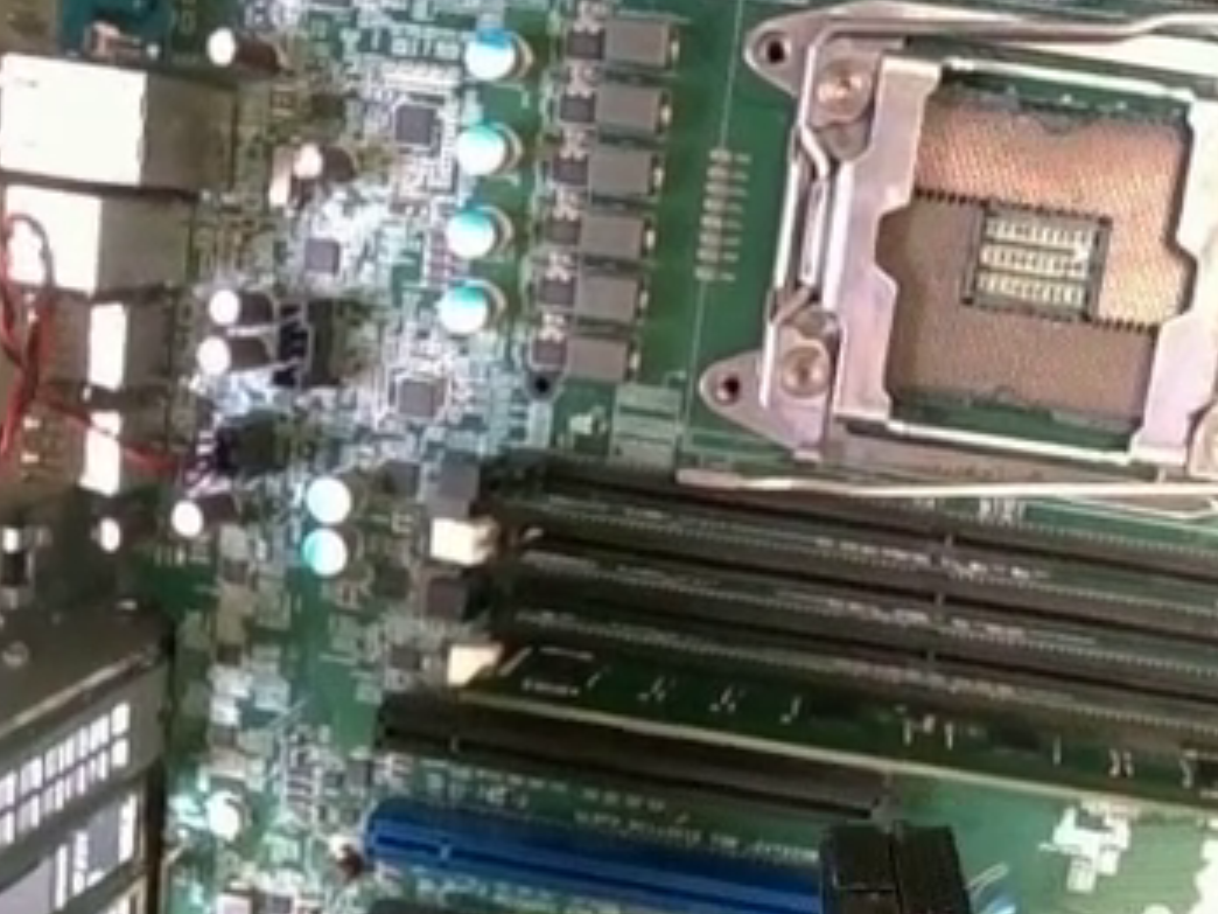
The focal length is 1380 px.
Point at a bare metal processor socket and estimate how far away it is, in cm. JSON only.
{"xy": [1037, 264], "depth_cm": 22.4}
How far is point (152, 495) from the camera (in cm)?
24.7
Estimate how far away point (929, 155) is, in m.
0.222
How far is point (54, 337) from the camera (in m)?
0.228
